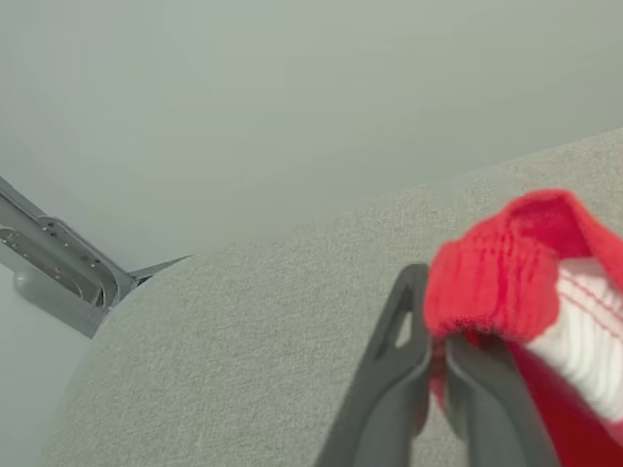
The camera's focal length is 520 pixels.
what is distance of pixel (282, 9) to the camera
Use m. 0.615 metres.
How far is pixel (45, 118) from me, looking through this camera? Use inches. 30.1 inches.
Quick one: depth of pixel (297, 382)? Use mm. 284 millimetres.
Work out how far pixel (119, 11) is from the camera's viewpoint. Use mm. 643 millimetres.
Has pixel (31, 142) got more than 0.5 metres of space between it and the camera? Yes.
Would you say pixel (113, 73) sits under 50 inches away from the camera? Yes.
